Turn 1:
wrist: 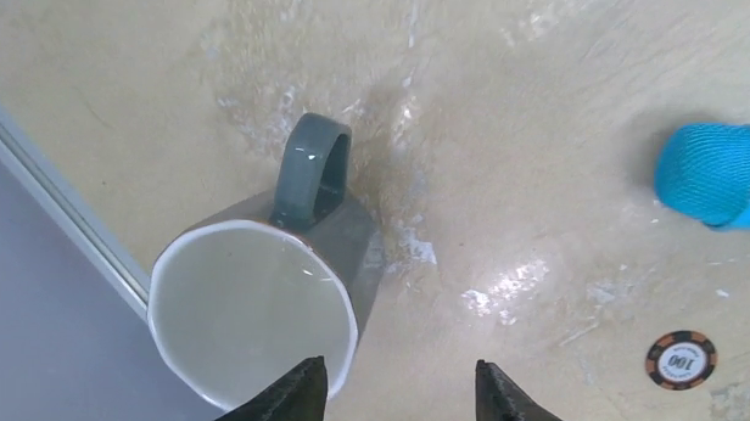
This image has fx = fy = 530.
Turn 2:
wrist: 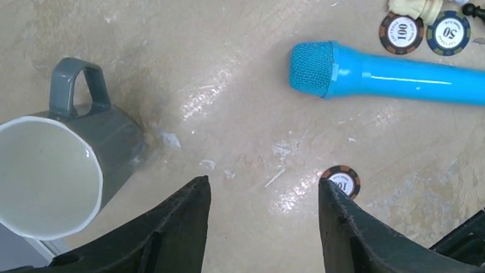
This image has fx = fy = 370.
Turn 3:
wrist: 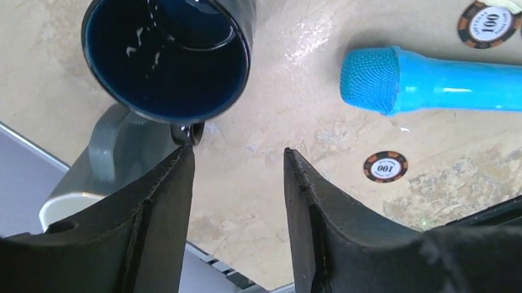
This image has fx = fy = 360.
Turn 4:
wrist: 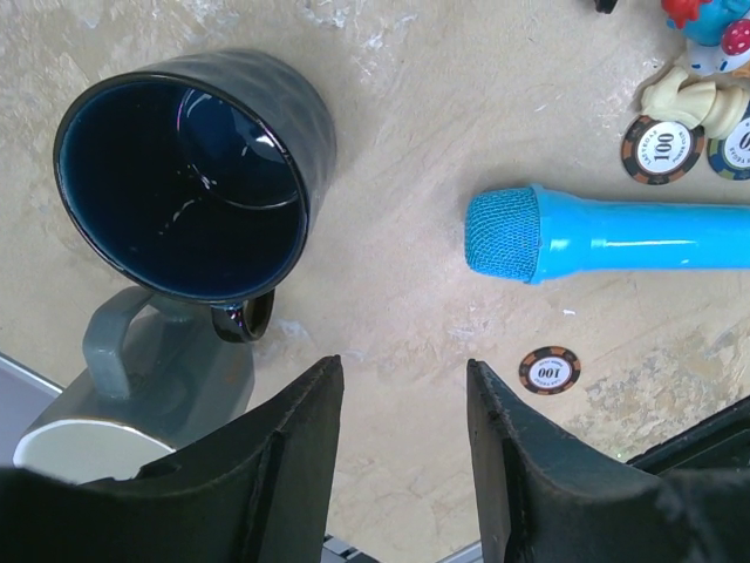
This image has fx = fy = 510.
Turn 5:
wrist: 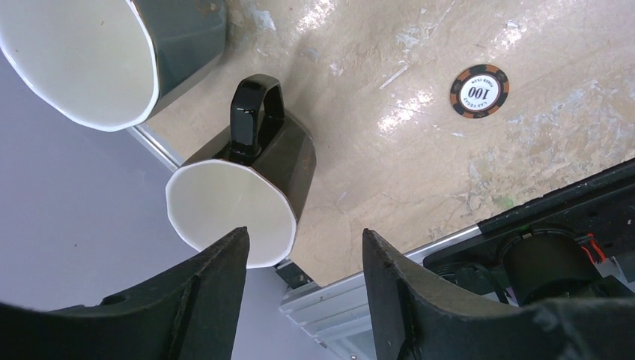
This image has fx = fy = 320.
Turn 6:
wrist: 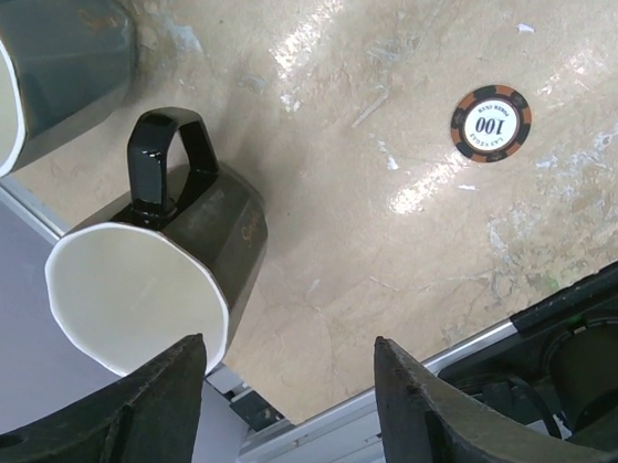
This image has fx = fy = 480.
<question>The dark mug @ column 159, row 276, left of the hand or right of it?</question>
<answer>Left, judging by the image.</answer>
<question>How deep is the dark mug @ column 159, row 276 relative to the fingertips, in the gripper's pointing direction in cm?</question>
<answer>Still 6 centimetres.</answer>
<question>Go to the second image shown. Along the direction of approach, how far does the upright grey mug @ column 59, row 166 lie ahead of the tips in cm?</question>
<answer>The upright grey mug @ column 59, row 166: 6 centimetres.</answer>
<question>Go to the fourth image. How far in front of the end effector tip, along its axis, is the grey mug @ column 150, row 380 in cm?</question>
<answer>That'd be 4 centimetres.</answer>
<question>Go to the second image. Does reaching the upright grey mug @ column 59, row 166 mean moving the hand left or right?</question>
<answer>The upright grey mug @ column 59, row 166? left.</answer>
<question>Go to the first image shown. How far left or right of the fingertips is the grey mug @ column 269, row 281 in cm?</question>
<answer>That's 5 centimetres to the left.</answer>
